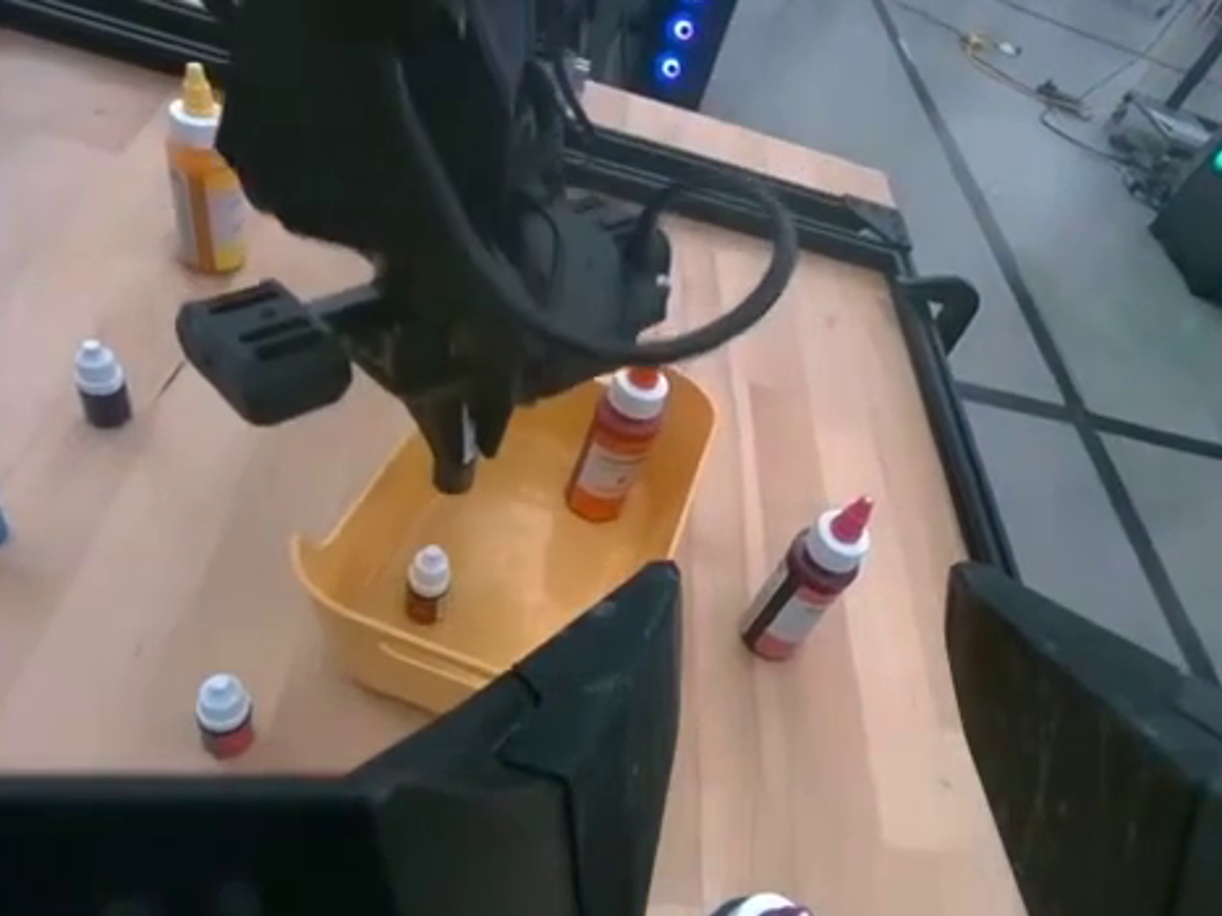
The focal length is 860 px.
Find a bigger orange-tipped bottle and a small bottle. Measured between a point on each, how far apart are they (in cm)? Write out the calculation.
Bigger orange-tipped bottle: at (210, 208), depth ≈ 47.1 cm
Small bottle: at (815, 571), depth ≈ 40.8 cm
Offset across the image ≈ 38.2 cm
Depth offset = 47.1 − 40.8 = 6.3 cm
Straight-line distance = √(offset across the image² + depth offset²) = √(38.2² + 6.3²) = 38.7 cm
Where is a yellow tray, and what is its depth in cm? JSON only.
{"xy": [542, 561], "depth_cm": 44.4}
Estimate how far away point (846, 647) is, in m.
0.484
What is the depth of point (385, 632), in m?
0.321
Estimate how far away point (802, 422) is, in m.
0.599
